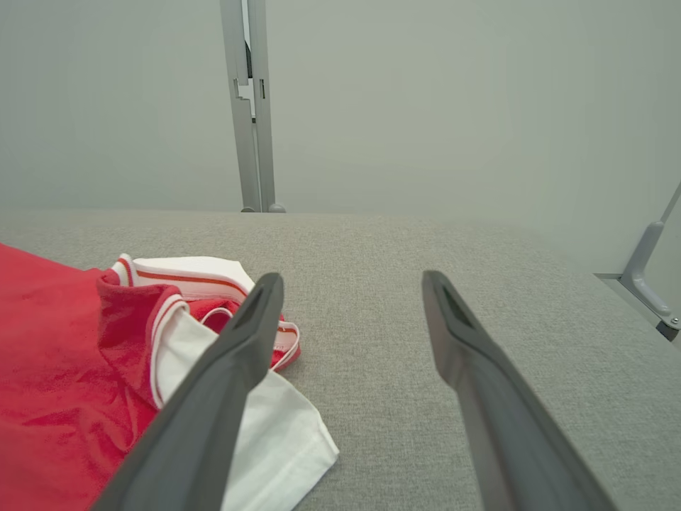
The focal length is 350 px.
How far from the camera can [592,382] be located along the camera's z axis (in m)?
0.25

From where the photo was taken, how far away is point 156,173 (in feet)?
2.45

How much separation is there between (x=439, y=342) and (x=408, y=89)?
707mm

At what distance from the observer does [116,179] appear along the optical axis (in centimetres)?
74.9

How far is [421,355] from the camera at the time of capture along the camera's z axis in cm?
25.6

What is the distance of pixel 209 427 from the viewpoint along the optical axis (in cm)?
6.1

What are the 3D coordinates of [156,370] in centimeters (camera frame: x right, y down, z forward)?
(-8.6, 5.4, 16.2)

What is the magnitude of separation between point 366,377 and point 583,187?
32.67 inches

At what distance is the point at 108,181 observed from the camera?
0.75 metres

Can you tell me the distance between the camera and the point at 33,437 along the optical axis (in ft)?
0.59

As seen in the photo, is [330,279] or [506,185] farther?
[506,185]

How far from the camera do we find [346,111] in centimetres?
70.7

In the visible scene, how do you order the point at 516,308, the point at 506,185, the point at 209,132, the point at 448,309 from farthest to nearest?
1. the point at 506,185
2. the point at 209,132
3. the point at 516,308
4. the point at 448,309

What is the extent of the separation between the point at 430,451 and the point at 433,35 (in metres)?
0.70

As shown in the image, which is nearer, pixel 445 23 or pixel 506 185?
pixel 445 23

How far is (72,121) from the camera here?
0.68m

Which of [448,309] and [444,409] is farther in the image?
[444,409]

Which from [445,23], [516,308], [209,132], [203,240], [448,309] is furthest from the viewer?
[209,132]

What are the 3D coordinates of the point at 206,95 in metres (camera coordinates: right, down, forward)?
(-0.264, -0.314, 0.675)

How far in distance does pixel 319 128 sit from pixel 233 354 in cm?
71.1

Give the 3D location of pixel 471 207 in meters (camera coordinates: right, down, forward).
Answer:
(0.310, -0.113, 0.826)

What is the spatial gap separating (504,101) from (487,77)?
62mm

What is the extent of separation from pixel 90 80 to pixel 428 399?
2.645 feet
